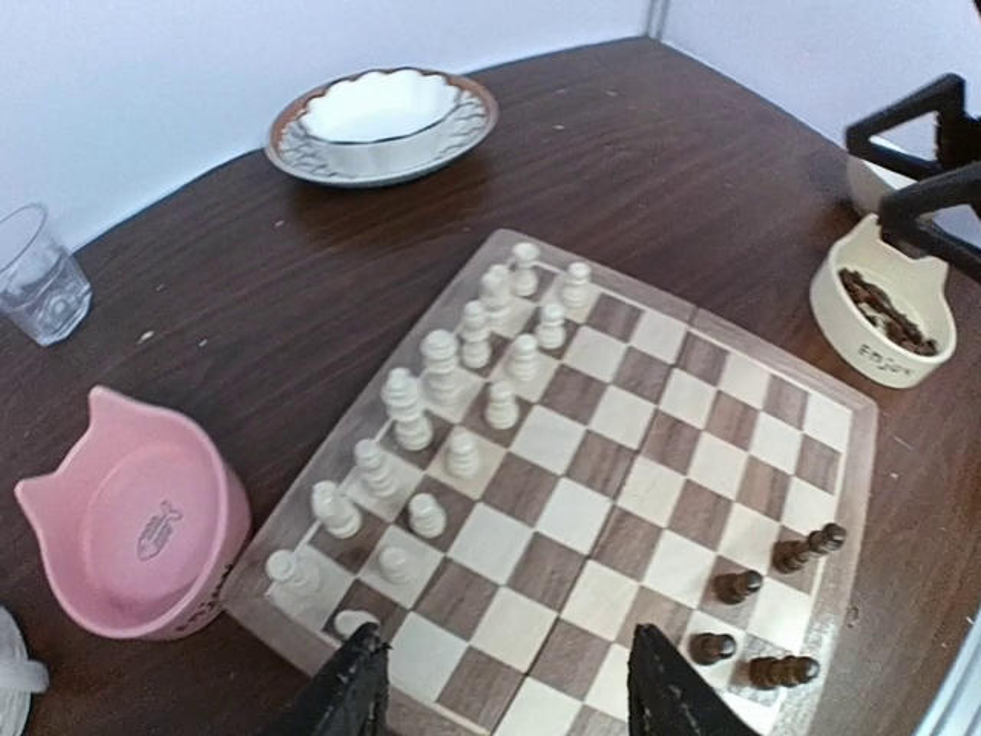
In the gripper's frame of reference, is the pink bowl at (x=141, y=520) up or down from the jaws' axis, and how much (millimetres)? Down 82 mm
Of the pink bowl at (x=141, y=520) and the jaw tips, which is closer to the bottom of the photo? The jaw tips
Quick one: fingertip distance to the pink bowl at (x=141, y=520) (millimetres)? 254 mm
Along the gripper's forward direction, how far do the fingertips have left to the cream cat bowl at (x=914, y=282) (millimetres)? 284 mm
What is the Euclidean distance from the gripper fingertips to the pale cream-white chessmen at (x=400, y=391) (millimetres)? 137 mm
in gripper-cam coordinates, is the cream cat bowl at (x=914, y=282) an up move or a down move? Up
